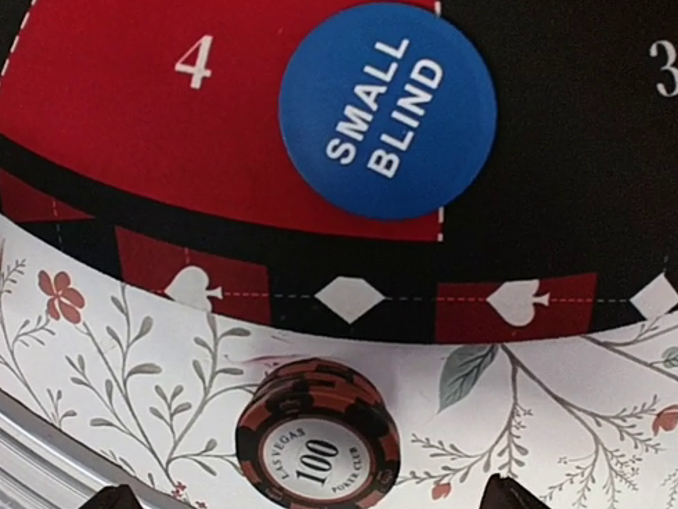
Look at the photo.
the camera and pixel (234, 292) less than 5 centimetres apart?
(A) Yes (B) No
B
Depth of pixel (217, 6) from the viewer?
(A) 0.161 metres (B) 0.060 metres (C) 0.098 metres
C
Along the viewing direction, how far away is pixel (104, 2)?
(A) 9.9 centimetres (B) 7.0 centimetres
A
